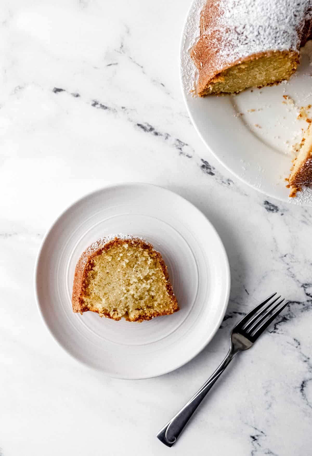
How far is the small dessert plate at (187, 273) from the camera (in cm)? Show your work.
Opposite edges: (35, 281), (231, 281)
Physical span ≈ 18.7 cm
Span in the image = 231 − 35 = 196 px
Focal length ≈ 840 px
Distance = focal length × physical span ÷ span in the image = 840 × 18.7 ÷ 196 = 80.1 cm
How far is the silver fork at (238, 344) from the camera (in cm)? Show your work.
Opposite edges: (277, 295), (158, 440)
Physical span ≈ 18.2 cm
Span in the image = √((277 − 158)² + (440 − 295)²) = 188 px
Distance = focal length × physical span ÷ span in the image = 840 × 18.2 ÷ 188 = 81.3 cm
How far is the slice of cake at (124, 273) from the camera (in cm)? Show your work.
Opposite edges: (71, 301), (177, 301)
Physical span ≈ 10.0 cm
Span in the image = 177 − 71 = 106 px
Distance = focal length × physical span ÷ span in the image = 840 × 10.0 ÷ 106 = 79.2 cm
